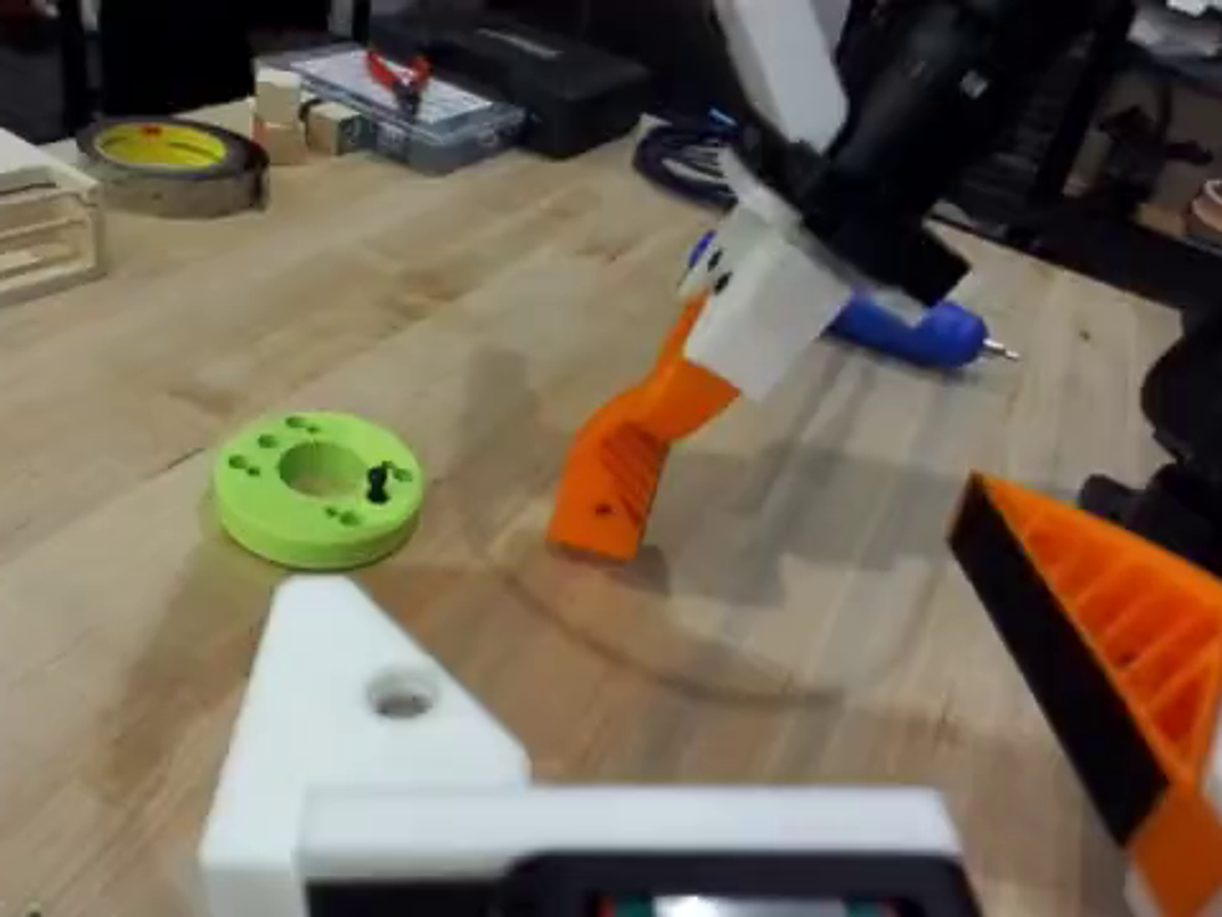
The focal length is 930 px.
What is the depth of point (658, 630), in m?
0.39
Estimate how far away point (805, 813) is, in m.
0.09
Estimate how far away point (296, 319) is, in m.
0.53
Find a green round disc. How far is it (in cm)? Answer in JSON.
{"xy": [306, 508], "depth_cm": 37.9}
